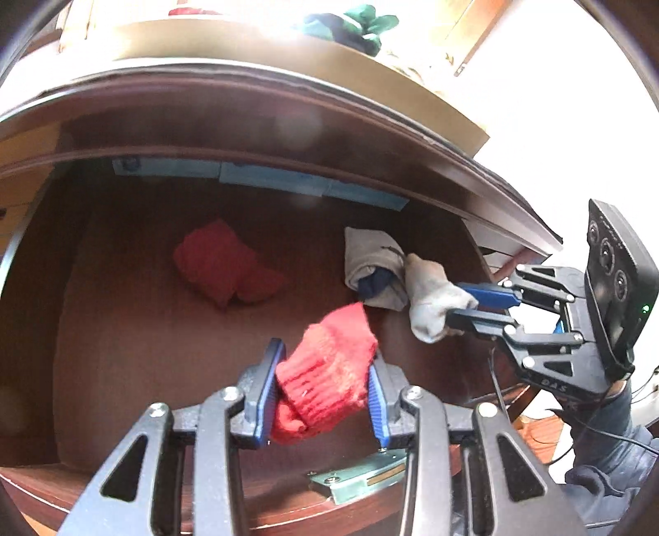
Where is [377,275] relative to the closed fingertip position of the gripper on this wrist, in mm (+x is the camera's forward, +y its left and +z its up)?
(120, -55, 42)

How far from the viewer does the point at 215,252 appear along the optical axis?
18.4 cm

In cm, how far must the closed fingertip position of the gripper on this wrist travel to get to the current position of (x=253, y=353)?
8.0

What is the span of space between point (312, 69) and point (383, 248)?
0.191 meters

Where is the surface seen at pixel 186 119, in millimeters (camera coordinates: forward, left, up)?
(92, 68, 81)

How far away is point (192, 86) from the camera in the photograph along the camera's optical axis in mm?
76

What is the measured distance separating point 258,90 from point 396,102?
9.3 centimetres

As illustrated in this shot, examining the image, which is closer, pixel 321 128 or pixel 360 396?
pixel 360 396

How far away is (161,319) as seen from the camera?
0.165 metres

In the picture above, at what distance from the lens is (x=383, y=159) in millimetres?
143

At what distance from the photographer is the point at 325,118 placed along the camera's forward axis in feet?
0.364

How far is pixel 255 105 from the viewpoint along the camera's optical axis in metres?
0.096

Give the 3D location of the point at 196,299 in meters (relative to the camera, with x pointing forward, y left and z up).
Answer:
(0.185, 0.103, -0.014)

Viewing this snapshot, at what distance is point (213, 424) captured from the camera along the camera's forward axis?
0.061 metres

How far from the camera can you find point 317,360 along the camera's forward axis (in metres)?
0.098

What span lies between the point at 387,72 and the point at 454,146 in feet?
0.266

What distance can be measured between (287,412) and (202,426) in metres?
0.042

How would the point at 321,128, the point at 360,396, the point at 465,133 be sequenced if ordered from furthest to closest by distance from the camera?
the point at 465,133
the point at 321,128
the point at 360,396

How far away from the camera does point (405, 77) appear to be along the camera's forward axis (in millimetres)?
113

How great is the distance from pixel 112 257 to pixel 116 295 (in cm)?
3.9

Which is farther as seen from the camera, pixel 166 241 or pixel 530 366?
pixel 166 241

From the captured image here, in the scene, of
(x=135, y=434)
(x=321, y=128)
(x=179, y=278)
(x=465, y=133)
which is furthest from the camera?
(x=179, y=278)

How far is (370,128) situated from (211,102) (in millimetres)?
85

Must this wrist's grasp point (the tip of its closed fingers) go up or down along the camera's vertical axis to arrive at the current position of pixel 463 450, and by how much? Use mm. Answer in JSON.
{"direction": "down", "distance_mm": 23}

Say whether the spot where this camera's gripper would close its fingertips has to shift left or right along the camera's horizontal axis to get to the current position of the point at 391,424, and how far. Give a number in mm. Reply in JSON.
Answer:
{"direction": "right", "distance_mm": 22}

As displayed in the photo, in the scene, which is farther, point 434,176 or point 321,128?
point 434,176

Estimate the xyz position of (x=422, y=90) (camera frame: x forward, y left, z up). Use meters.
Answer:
(0.120, -0.065, 0.126)
